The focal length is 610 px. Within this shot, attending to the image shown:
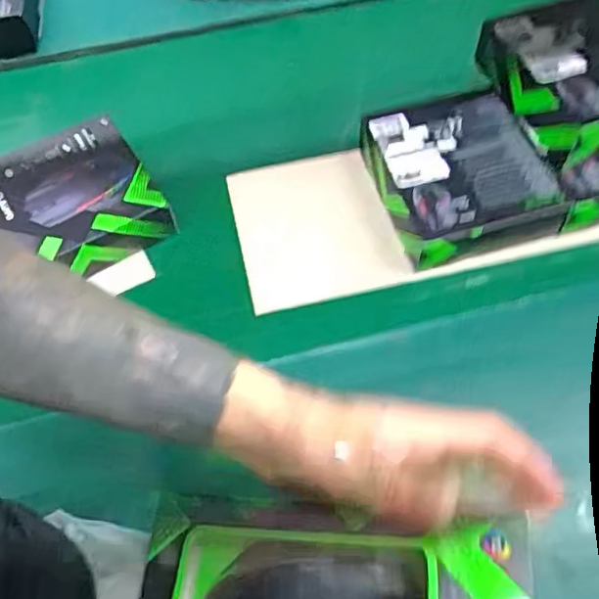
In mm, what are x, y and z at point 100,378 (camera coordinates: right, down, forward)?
(-106, 42, 322)

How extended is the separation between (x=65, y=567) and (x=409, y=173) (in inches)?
18.93

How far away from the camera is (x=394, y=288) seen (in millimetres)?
632

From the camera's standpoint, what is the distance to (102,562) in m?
0.37

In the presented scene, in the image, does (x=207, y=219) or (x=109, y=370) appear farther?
(x=207, y=219)

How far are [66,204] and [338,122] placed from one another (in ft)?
1.47

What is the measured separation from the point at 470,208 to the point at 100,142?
407 mm

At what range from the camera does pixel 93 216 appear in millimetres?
615

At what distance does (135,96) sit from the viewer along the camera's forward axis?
2.746 ft

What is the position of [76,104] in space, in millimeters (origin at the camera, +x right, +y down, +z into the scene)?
(-309, -271, 841)

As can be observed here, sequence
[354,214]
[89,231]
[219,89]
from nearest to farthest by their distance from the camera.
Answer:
[89,231] → [354,214] → [219,89]

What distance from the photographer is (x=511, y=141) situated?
676 millimetres

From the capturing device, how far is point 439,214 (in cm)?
62.0

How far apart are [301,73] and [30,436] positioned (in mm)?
625

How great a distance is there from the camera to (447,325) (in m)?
0.61

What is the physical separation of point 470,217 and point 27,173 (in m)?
0.47

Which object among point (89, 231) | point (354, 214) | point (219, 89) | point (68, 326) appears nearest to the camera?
point (68, 326)

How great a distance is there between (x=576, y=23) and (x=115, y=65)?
0.58 metres

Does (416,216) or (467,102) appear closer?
(416,216)

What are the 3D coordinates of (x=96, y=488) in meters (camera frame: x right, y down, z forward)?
(-0.191, 0.178, 0.569)

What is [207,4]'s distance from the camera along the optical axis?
883 millimetres

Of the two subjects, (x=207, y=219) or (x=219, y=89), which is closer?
(x=207, y=219)

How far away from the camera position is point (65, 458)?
571 millimetres
